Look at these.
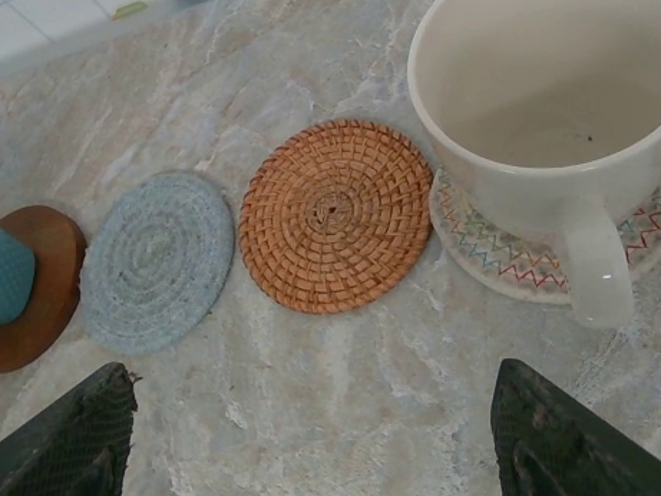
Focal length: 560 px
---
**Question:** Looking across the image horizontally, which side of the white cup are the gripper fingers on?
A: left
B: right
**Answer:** A

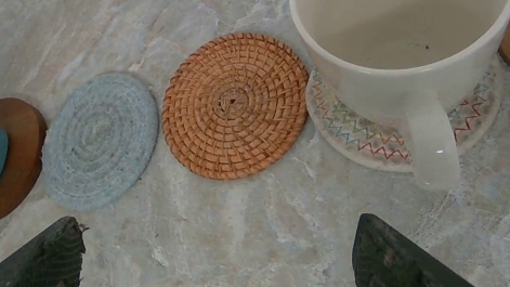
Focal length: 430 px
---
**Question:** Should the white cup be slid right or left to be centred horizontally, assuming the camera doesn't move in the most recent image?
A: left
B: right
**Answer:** A

